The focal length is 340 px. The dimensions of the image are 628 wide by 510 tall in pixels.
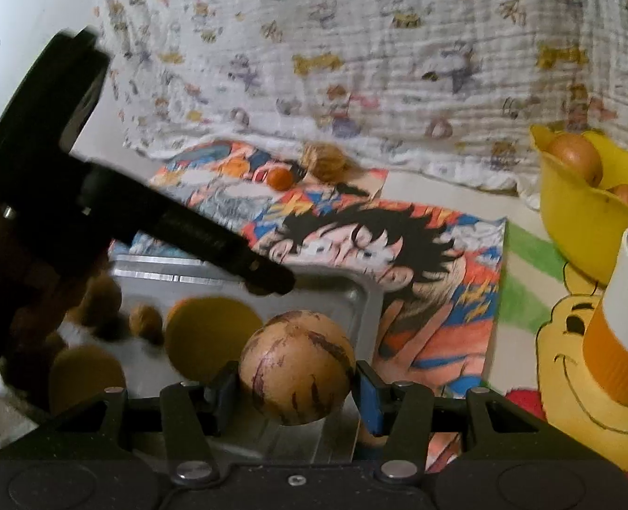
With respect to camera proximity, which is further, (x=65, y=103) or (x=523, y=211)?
(x=523, y=211)

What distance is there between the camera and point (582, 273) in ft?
0.858

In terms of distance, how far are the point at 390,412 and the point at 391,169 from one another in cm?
40.7

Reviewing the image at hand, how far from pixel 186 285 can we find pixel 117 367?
127 mm

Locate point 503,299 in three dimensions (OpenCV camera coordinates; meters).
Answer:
(0.145, 0.031, 0.238)

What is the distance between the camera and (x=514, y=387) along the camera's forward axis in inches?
6.98

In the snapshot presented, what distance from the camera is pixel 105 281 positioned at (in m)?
0.256

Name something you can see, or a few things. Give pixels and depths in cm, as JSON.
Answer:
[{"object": "yellow round fruit", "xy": [212, 332], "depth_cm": 19.0}]

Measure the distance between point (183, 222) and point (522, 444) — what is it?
142 mm

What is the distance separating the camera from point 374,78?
40.1cm

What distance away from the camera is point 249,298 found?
27.9 cm

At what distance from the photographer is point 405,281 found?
0.279m

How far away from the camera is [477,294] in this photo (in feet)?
0.785

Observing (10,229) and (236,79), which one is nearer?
(10,229)

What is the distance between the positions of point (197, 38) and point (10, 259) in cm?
52.5

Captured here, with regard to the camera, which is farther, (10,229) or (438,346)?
(438,346)

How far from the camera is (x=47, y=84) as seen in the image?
0.104 metres

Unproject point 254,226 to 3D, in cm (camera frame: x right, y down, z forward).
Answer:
(-6.4, -3.2, 37.9)
